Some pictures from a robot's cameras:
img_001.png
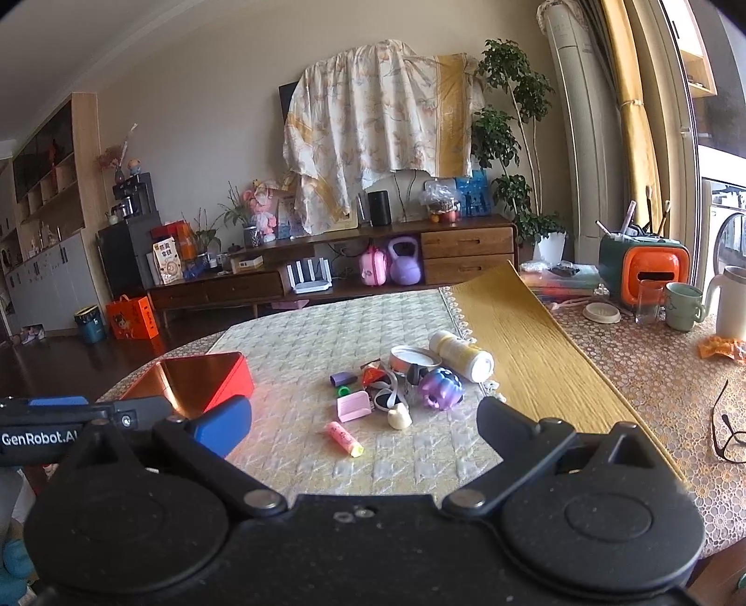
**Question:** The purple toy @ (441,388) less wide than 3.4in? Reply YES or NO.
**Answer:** YES.

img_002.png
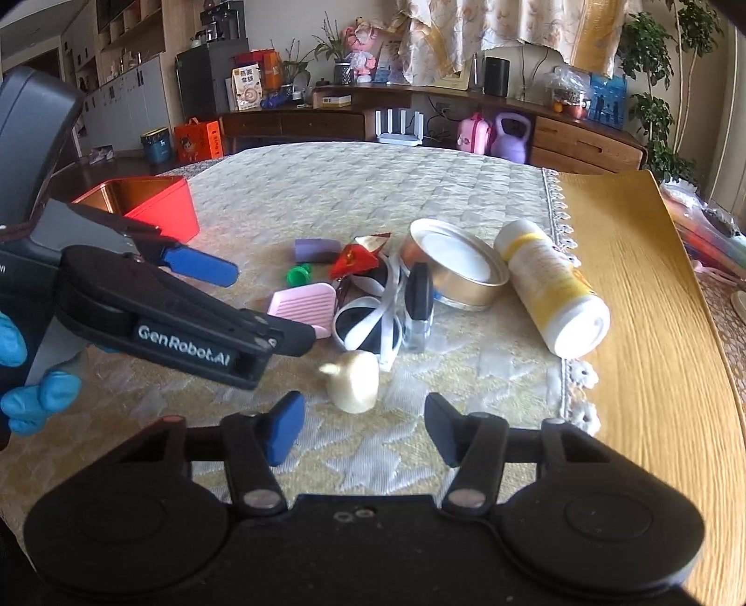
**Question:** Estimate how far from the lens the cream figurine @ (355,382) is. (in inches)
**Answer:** ~6.3in.

